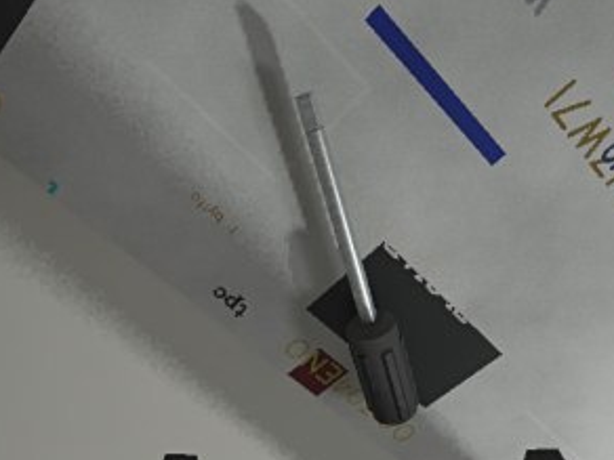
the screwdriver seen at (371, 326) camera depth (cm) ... 20.3
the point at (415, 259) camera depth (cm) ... 20.9
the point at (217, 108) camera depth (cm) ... 18.8
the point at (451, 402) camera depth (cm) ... 23.5
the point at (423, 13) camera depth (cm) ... 17.8
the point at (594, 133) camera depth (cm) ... 19.1
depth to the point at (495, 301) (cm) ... 21.6
